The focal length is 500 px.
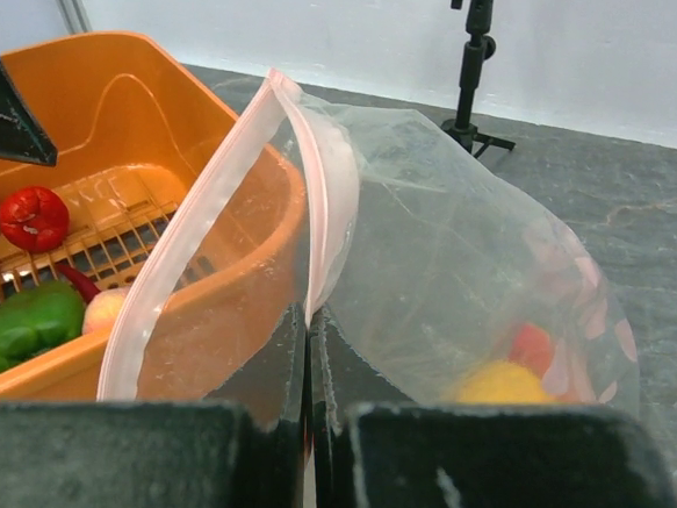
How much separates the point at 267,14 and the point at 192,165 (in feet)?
1.192

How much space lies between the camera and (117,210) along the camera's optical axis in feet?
1.650

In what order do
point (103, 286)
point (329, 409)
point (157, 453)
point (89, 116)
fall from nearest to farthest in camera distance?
1. point (157, 453)
2. point (329, 409)
3. point (103, 286)
4. point (89, 116)

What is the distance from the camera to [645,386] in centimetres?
37.9

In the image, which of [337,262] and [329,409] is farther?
[337,262]

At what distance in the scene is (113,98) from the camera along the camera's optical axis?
1.642ft

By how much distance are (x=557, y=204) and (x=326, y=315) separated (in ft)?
1.531

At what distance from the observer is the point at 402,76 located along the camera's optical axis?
0.706 metres

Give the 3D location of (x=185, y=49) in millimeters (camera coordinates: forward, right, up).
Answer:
(828, -258, 343)

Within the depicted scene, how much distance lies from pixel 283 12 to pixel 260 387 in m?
0.733

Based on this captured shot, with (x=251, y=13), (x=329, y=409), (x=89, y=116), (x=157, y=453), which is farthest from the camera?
(x=251, y=13)

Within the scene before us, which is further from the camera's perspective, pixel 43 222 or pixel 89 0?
pixel 89 0

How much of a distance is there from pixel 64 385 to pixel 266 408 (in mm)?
176

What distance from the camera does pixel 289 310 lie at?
0.132 meters

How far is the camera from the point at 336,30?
0.701 meters

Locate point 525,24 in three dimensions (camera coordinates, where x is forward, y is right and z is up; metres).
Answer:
(0.603, 0.221, 0.271)

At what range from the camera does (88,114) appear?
1.658 feet

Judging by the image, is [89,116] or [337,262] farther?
[89,116]

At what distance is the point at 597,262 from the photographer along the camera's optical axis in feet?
1.544

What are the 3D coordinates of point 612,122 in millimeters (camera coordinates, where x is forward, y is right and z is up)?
(626, 334, 160)

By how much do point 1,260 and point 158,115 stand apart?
0.204m

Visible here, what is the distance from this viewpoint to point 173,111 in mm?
463

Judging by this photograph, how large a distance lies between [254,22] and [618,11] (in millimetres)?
475
